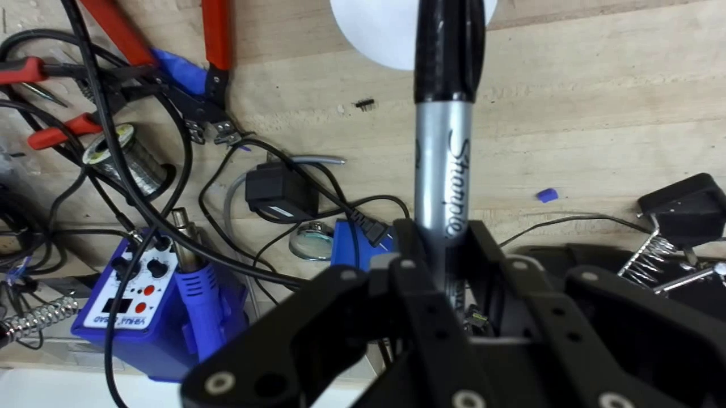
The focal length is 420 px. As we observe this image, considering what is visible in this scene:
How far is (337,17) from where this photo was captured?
194 mm

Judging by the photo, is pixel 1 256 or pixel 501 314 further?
pixel 1 256

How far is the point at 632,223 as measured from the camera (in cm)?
39.2

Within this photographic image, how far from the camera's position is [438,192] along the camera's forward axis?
0.148 metres

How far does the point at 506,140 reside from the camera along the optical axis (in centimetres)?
33.6

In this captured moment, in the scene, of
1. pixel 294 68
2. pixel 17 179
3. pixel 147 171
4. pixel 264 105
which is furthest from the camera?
pixel 17 179

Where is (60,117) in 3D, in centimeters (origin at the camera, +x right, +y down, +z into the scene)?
(-28.1, -8.1, 38.5)

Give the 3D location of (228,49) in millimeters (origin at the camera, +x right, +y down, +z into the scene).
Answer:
(-98, -112, 299)

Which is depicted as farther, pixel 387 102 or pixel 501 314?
pixel 387 102

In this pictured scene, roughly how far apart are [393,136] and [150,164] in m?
0.226

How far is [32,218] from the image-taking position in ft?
1.524

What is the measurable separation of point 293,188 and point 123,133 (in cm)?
15.6

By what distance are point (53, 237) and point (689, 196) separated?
0.664 m

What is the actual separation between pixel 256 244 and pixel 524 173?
0.315 metres

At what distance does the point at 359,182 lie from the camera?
39.6cm

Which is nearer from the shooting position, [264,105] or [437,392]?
[437,392]

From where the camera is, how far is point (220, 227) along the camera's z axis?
475 mm

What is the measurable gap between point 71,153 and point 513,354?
462mm

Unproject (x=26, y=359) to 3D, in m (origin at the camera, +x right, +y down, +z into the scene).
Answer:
(-0.699, 0.320, 0.860)

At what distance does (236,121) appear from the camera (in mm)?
359

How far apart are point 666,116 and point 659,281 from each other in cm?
15.3

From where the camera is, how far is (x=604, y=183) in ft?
1.179

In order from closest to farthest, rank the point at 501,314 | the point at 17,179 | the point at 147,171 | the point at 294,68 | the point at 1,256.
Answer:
the point at 501,314 < the point at 294,68 < the point at 147,171 < the point at 17,179 < the point at 1,256
